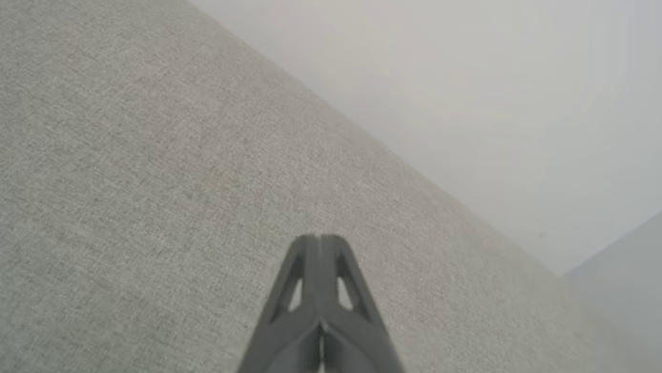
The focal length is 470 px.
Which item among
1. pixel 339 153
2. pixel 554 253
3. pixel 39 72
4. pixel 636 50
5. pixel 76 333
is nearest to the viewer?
pixel 76 333

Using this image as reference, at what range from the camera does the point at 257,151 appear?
0.276 meters

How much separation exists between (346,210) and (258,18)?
401mm

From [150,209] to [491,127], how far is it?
540mm

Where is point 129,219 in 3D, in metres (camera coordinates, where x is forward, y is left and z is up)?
(0.199, 0.086, -0.014)

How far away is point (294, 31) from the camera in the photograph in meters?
0.601

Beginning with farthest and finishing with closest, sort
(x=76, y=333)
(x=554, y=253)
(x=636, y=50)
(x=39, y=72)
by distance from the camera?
1. (x=554, y=253)
2. (x=636, y=50)
3. (x=39, y=72)
4. (x=76, y=333)

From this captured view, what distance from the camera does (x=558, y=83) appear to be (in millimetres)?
595

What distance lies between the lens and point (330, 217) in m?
0.274

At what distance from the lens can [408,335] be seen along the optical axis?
0.248 meters

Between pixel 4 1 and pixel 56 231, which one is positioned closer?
pixel 56 231

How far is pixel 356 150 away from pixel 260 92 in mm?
80

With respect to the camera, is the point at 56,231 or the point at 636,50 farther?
the point at 636,50

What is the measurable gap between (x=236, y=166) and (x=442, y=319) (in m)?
0.145

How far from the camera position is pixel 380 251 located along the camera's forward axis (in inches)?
10.99

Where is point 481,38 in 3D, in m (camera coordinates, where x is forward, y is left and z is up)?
(0.576, -0.186, 0.184)

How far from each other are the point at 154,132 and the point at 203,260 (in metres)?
0.077

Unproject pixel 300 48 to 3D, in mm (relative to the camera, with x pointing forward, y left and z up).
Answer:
(615, 40, 184)

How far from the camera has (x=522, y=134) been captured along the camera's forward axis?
0.648m

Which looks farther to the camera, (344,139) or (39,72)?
(344,139)

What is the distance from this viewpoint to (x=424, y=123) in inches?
25.76

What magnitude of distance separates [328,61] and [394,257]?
0.398 metres

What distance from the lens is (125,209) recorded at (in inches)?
7.94
